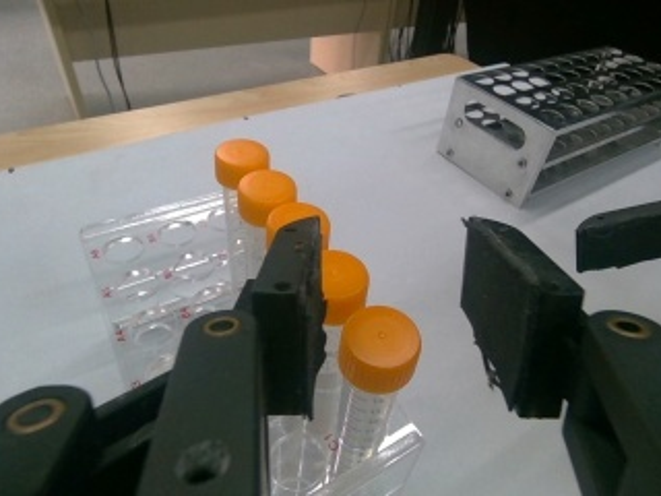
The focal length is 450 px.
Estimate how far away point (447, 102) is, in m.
0.512
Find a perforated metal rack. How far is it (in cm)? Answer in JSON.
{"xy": [548, 116], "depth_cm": 33.7}
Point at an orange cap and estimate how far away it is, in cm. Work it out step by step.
Location: (381, 342)
Opposite edges: (368, 392), (389, 307)
Size in pixels = sqrt((389 - 368)^2 + (392 - 307)^2) = 88 px
Physical size ≈ 2.2 cm
Distance from the camera = focal length * physical size / size in pixels = 450 * 2.2 / 88 = 11.3 cm
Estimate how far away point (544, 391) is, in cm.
8.0
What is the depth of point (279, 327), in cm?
8.0
